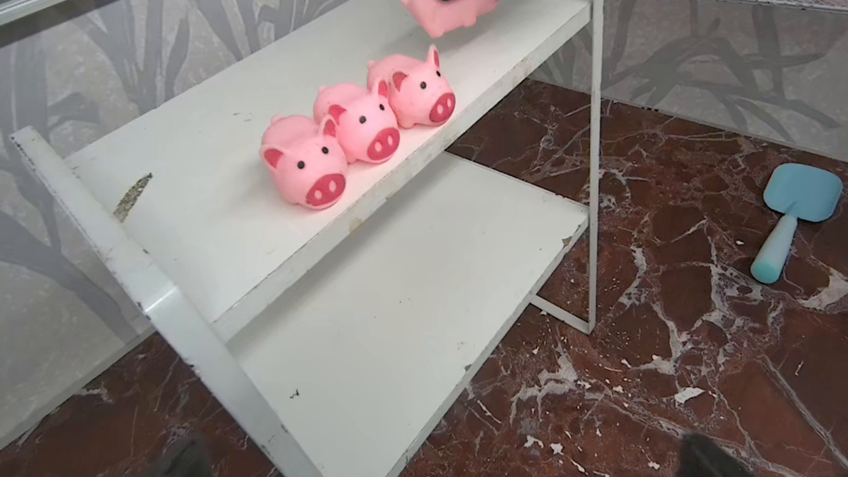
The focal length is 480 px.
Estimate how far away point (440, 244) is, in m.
0.42
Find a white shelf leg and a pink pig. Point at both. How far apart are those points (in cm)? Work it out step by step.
White shelf leg: at (170, 310), depth ≈ 15.1 cm
Pink pig: at (302, 153), depth ≈ 19.2 cm
Gap across the image ≈ 5.7 cm
Depth gap = 19.2 − 15.1 = 4.1 cm
Straight-line distance = √(gap across the image² + depth gap²) = √(5.7² + 4.1²) = 7.0 cm
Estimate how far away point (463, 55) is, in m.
0.28
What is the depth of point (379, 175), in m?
0.21
